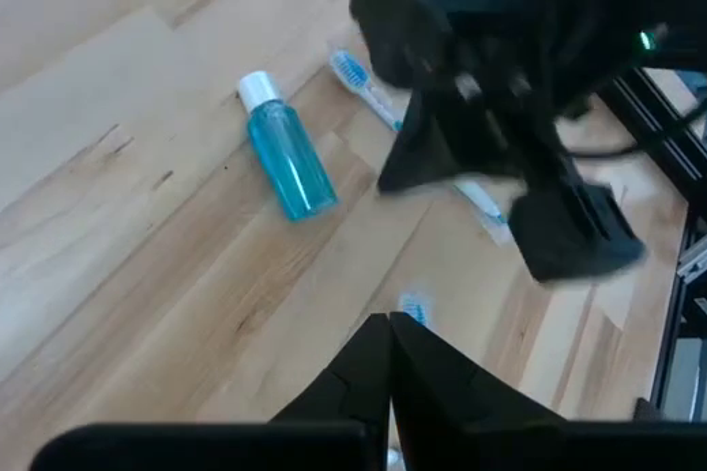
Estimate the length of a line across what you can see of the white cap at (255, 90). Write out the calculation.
Actual span ~ 2.1 cm
Edges: (240, 97), (272, 83)
Apparent span = sqrt((272 - 240)**2 + (97 - 83)**2) = 35 px
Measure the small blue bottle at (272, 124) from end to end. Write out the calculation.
Actual span ~ 9.2 cm
Edges: (249, 76), (315, 214)
Apparent span = sqrt((315 - 249)**2 + (214 - 76)**2) = 153 px
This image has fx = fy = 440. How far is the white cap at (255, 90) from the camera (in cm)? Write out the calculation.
Depth = focal length * actual span / apparent span = 440 * 2.1 / 35 = 26.4 cm
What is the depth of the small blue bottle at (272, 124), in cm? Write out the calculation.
Depth = focal length * actual span / apparent span = 440 * 9.2 / 153 = 26.5 cm
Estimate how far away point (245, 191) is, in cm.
26.1
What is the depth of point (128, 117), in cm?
24.0
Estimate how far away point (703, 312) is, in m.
0.606
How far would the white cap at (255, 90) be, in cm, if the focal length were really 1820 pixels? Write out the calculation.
Depth = focal length * actual span / apparent span = 1820 * 2.1 / 35 = 109.2 cm
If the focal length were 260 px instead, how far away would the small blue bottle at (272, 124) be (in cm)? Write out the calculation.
Depth = focal length * actual span / apparent span = 260 * 9.2 / 153 = 15.6 cm
